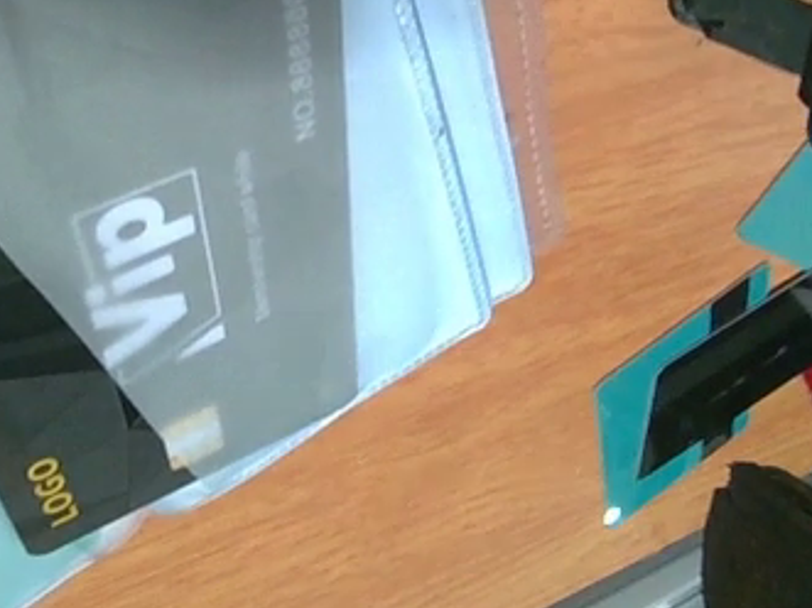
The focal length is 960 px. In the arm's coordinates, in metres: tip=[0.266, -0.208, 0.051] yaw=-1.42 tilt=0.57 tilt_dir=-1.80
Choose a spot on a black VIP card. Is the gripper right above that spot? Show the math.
Black VIP card: at (118, 126)
Where the gripper would land: (149, 315)
Gap right in the picture ≈ -0.001 m
Gap up in the picture ≈ 0.028 m
Picture right, in the arm's axes = (cos(yaw), sin(yaw)) = (cos(-1.42), sin(-1.42)) = (0.150, -0.989)
Picture up, in the arm's axes = (-sin(yaw), cos(yaw)) = (0.989, 0.150)
Move = gap right × picture right + gap up × picture up = -0.001 × (0.150, -0.989) + 0.028 × (0.989, 0.150) = (0.028, 0.005) m
New position = tip + move = (0.266, -0.208) + (0.028, 0.005) = (0.294, -0.203) m
Length of the move = √(0.028² + 0.005²) = 0.028 m
Lined up (within 0.02 m)? 0.028 ≥ 0.02, so no
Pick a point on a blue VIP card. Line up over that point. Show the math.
Blue VIP card: at (626, 395)
Where the gripper would land: (149, 315)
Gap right in the picture ≈ 0.119 m
Gap up in the picture ≈ -0.095 m
Picture right, in the arm's axes = (cos(yaw), sin(yaw)) = (cos(-1.42), sin(-1.42)) = (0.150, -0.989)
Picture up, in the arm's axes = (-sin(yaw), cos(yaw)) = (0.989, 0.150)
Move = gap right × picture right + gap up × picture up = 0.119 × (0.150, -0.989) + (-0.095) × (0.989, 0.150) = (-0.076, -0.132) m
New position = tip + move = (0.266, -0.208) + (-0.076, -0.132) = (0.190, -0.340) m
Length of the move = √((-0.076)² + (-0.132)²) = 0.152 m
Already lined up (within 0.02 m)? 0.152 ≥ 0.02, so no
